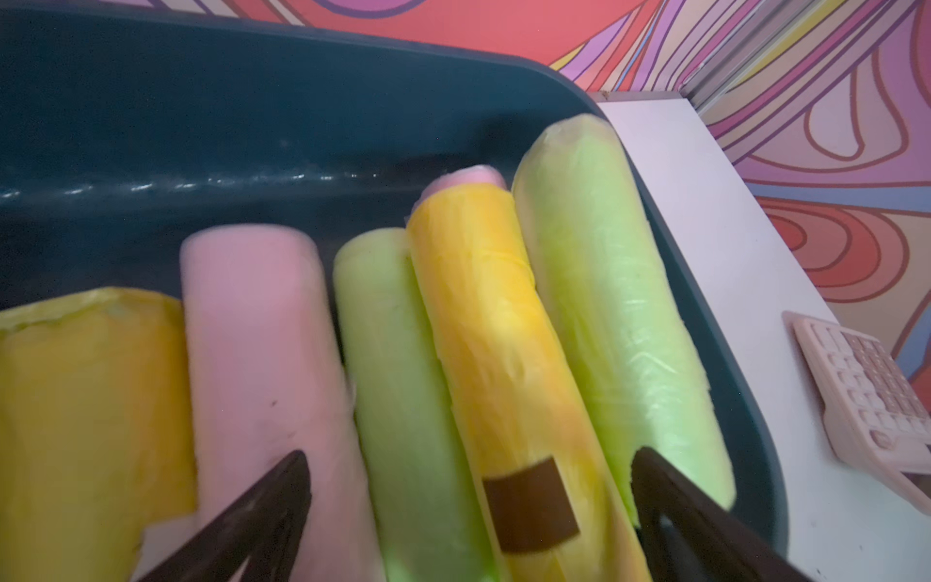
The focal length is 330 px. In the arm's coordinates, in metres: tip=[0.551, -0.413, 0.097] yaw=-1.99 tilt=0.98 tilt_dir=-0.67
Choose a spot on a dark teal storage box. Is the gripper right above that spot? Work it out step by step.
Dark teal storage box: at (176, 124)
Spot straight below the gripper: (449, 469)
Error right in the image ≈ -0.122 m
Error up in the image ≈ 0.123 m
Image right, in the arm's axes = (cos(yaw), sin(yaw)) = (cos(-1.99), sin(-1.99)) = (-0.407, -0.913)
Image up, in the arm's axes = (-sin(yaw), cos(yaw)) = (0.913, -0.407)
Move = error right × image right + error up × image up = -0.122 × (-0.407, -0.913) + 0.123 × (0.913, -0.407) = (0.162, 0.061) m
New position = tip + move = (0.551, -0.413) + (0.162, 0.061) = (0.713, -0.352) m
Length of the move = √(0.162² + 0.061²) = 0.173 m
Lined up (within 0.02 m)? 0.173 ≥ 0.02, so no
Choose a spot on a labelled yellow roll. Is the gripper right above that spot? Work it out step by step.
Labelled yellow roll: at (560, 530)
Spot straight below the gripper: (449, 469)
Error right in the image ≈ 0.022 m
Error up in the image ≈ -0.013 m
Image right, in the arm's axes = (cos(yaw), sin(yaw)) = (cos(-1.99), sin(-1.99)) = (-0.407, -0.913)
Image up, in the arm's axes = (-sin(yaw), cos(yaw)) = (0.913, -0.407)
Move = error right × image right + error up × image up = 0.022 × (-0.407, -0.913) + (-0.013) × (0.913, -0.407) = (-0.021, -0.015) m
New position = tip + move = (0.551, -0.413) + (-0.021, -0.015) = (0.530, -0.428) m
Length of the move = √((-0.021)² + (-0.015)²) = 0.026 m
Lined up (within 0.02 m)? 0.026 ≥ 0.02, so no
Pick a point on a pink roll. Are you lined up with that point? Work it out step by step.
Pink roll: at (269, 395)
Spot straight below the gripper: (449, 469)
Error right in the image ≈ -0.059 m
Error up in the image ≈ 0.020 m
Image right, in the arm's axes = (cos(yaw), sin(yaw)) = (cos(-1.99), sin(-1.99)) = (-0.407, -0.913)
Image up, in the arm's axes = (-sin(yaw), cos(yaw)) = (0.913, -0.407)
Move = error right × image right + error up × image up = -0.059 × (-0.407, -0.913) + 0.020 × (0.913, -0.407) = (0.042, 0.046) m
New position = tip + move = (0.551, -0.413) + (0.042, 0.046) = (0.593, -0.367) m
Length of the move = √(0.042² + 0.046²) = 0.062 m
Lined up (within 0.02 m)? 0.062 ≥ 0.02, so no
